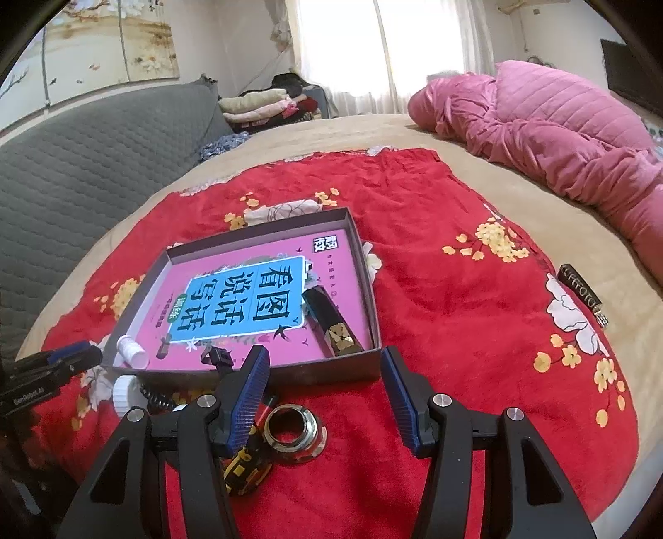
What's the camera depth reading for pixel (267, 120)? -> 157.8 cm
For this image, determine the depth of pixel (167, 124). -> 94.7 cm
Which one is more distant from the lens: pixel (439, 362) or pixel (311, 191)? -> Pixel (311, 191)
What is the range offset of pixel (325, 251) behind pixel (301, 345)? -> 9.9 cm
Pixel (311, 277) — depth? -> 28.4 cm
